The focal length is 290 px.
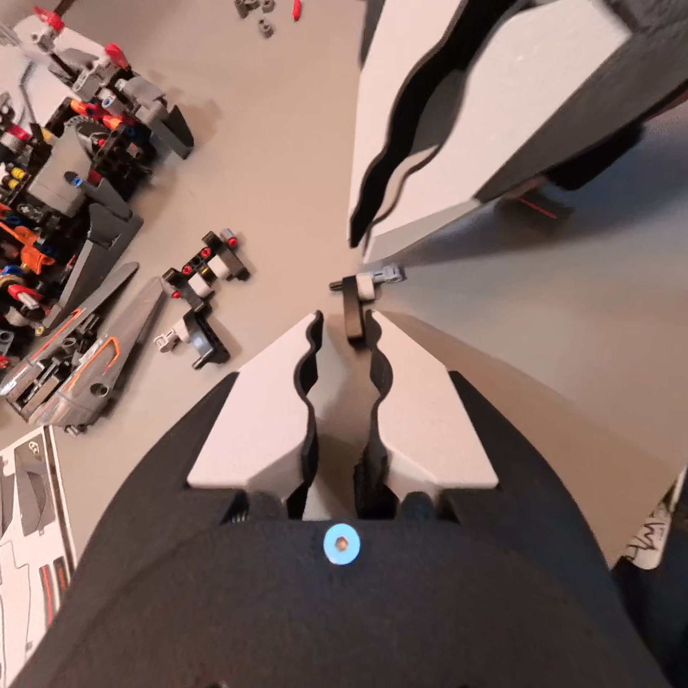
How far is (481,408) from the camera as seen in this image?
0.080 meters

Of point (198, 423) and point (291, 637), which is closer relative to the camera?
point (291, 637)

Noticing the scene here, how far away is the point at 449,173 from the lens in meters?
0.091

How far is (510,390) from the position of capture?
0.437ft

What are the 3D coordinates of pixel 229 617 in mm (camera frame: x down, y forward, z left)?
(39, 41, 17)

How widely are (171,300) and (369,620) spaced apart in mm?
198

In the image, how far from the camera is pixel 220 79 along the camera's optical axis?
0.713 feet

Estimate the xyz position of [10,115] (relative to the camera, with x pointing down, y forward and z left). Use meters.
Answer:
(-0.153, 0.194, 0.224)

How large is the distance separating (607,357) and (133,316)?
0.252m

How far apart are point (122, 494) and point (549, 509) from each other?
0.087m

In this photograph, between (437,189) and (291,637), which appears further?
(437,189)

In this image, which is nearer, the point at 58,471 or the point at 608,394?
the point at 608,394

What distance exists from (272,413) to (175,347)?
0.434 feet

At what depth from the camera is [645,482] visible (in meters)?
0.116

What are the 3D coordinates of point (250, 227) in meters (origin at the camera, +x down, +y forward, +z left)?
(-0.075, 0.184, 0.060)

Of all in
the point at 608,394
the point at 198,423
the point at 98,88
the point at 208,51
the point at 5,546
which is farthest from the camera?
the point at 208,51

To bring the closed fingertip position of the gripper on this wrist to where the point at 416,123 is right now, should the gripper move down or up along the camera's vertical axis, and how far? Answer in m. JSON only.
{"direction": "up", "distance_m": 0.066}

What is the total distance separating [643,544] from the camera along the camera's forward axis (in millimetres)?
142

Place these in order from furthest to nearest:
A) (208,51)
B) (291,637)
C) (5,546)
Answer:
1. (208,51)
2. (5,546)
3. (291,637)

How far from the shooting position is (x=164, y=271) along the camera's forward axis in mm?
193

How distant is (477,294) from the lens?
14.5cm

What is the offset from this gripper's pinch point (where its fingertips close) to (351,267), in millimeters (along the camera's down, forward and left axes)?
(-28, 12, -4)

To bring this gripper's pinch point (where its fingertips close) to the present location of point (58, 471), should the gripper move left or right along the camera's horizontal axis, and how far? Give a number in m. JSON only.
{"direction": "left", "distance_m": 0.177}

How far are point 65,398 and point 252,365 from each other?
0.482 feet

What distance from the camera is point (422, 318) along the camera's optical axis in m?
0.149

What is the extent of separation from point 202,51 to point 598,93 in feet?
0.966

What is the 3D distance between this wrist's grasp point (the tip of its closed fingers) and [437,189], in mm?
73
